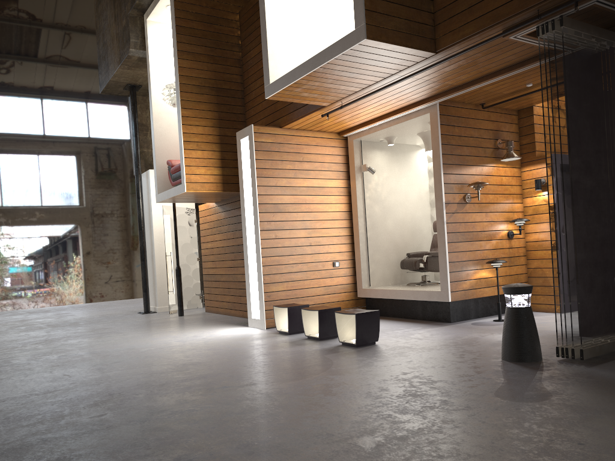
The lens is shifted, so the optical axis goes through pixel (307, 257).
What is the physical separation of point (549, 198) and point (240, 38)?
643 cm

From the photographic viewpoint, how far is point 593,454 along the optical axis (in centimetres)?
265

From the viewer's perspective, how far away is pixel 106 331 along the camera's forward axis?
898 cm

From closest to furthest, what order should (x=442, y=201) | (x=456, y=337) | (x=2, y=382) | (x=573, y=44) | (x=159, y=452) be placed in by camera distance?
(x=159, y=452) → (x=573, y=44) → (x=2, y=382) → (x=456, y=337) → (x=442, y=201)

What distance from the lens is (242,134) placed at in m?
8.25

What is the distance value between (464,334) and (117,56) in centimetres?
872

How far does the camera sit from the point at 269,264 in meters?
8.05

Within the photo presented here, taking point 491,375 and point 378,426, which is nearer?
point 378,426

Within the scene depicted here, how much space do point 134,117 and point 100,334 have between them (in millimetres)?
5470

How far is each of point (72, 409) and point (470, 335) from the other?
437 centimetres

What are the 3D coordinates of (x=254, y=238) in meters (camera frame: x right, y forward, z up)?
(-0.80, 8.09, 0.28)

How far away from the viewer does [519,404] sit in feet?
11.5

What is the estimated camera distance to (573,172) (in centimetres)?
459

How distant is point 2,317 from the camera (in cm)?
1332

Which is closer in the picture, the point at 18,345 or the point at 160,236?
the point at 18,345

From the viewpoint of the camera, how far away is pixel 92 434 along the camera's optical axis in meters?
3.47

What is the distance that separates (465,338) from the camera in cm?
616

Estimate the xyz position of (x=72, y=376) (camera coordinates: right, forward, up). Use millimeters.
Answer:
(-2390, 5408, -1210)

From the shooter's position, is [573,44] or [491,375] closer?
[491,375]

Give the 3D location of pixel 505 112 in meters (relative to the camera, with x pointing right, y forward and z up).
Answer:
(2.95, 7.94, 2.16)

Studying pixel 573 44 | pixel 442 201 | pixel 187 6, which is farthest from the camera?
pixel 187 6

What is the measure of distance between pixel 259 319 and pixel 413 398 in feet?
14.8

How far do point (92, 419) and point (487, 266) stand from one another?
18.8 ft
